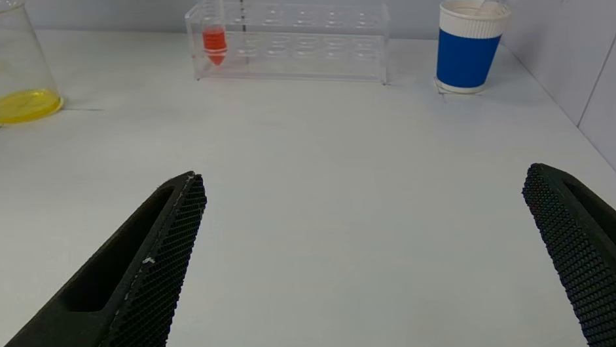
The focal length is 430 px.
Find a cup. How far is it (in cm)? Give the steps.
Location: (472, 28)
Opposite edges: (438, 44), (496, 47)
Span in pixels = √((496 - 438)² + (47 - 44)²) = 58 px
Real span ≈ 6.2 cm
Depth = focal length · real span / span in pixels = 430 · 6.2 / 58 = 46.0 cm
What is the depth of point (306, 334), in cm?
24.7
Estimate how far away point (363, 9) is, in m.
0.650
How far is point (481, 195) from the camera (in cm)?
35.4
